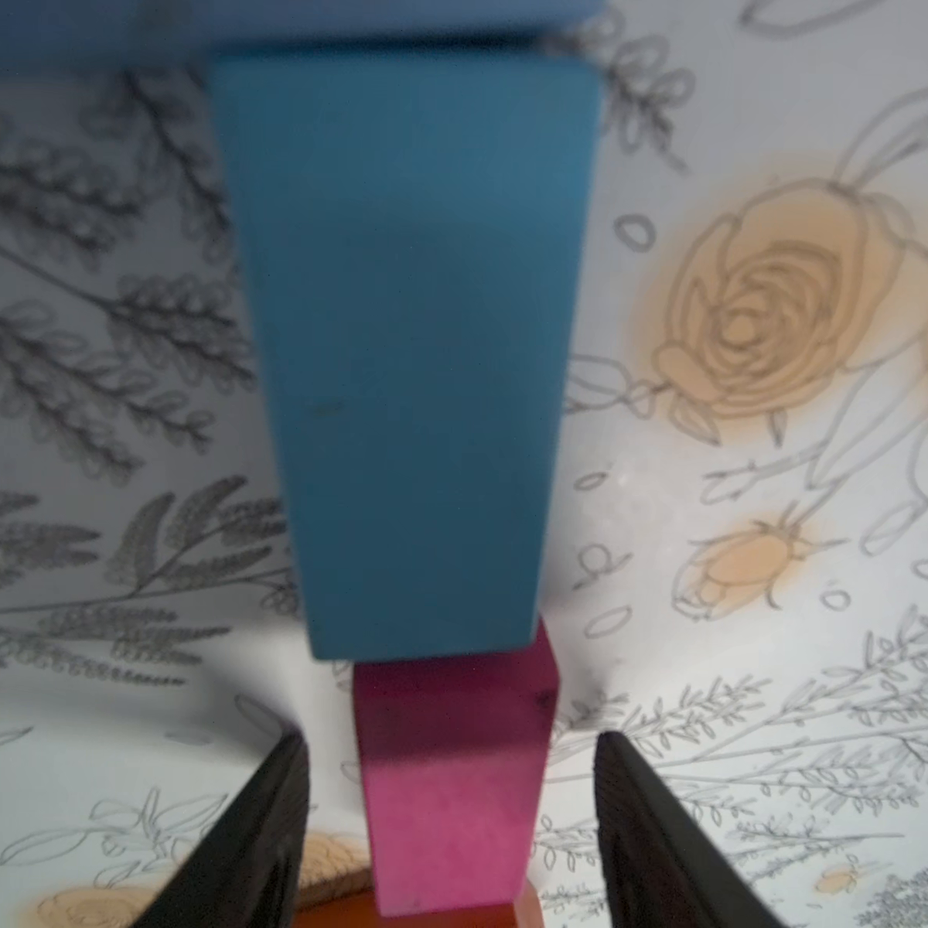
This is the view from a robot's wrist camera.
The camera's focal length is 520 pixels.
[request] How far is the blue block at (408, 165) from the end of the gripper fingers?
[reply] ~9.1cm
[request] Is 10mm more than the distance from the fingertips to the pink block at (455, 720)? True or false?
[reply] false
